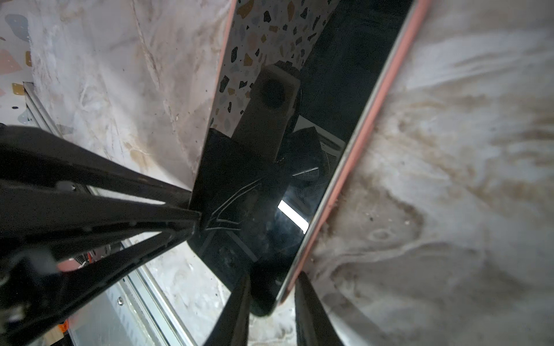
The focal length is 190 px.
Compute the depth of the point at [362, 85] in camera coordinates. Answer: 7 cm.
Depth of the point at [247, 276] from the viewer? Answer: 9 cm.
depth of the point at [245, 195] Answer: 10 cm.
